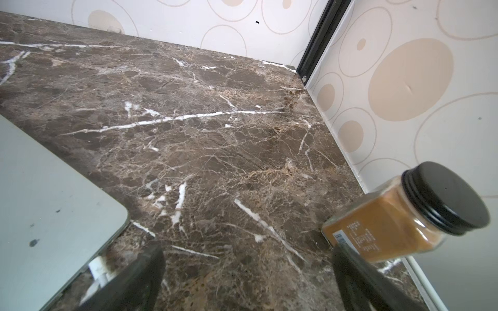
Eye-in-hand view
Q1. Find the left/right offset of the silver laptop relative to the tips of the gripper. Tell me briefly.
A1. I'd say 13.6 centimetres left.

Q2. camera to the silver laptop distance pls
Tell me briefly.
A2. Estimated at 12.6 centimetres.

